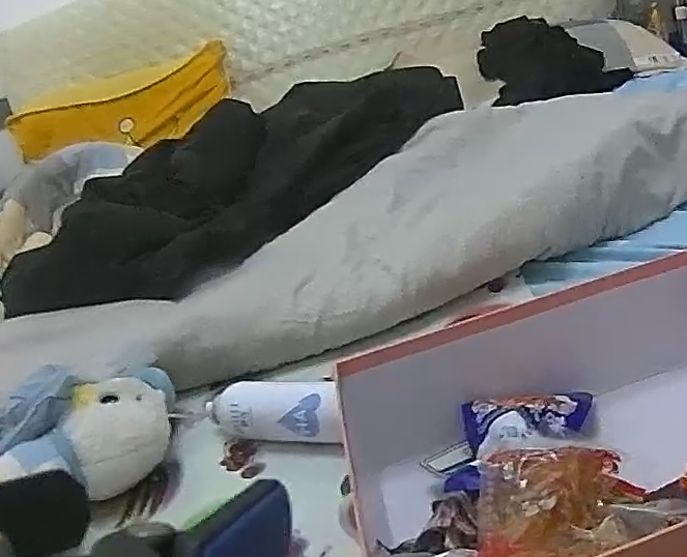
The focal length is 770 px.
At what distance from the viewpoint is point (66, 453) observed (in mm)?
705

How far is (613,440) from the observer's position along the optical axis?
605mm

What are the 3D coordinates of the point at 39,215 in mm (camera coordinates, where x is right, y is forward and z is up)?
(-694, 1646, 143)

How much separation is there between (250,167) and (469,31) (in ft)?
3.868

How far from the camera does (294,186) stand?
3.567ft

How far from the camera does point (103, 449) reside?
0.712 meters

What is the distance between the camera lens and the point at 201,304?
92.2cm

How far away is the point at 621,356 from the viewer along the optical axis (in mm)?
651

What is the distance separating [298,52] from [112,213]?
3.887ft

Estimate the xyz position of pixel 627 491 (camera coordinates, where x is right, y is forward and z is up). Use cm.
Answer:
(20.3, 51.5, -15.6)

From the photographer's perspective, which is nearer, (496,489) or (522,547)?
(522,547)

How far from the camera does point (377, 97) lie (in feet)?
3.843

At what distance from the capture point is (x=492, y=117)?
3.762 feet

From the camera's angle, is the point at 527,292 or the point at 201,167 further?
the point at 201,167

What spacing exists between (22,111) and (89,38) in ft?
0.910

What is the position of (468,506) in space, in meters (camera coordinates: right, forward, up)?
(0.084, 0.513, -0.159)

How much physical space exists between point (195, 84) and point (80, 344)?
3.983 ft

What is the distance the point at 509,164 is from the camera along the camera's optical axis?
3.252 feet

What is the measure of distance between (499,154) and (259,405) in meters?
0.513

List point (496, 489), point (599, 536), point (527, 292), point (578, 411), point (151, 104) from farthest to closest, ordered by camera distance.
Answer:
point (151, 104) → point (527, 292) → point (578, 411) → point (496, 489) → point (599, 536)

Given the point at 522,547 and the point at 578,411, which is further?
the point at 578,411

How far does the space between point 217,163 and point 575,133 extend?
52.9 cm

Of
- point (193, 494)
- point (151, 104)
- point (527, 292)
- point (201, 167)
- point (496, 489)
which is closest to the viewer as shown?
point (496, 489)
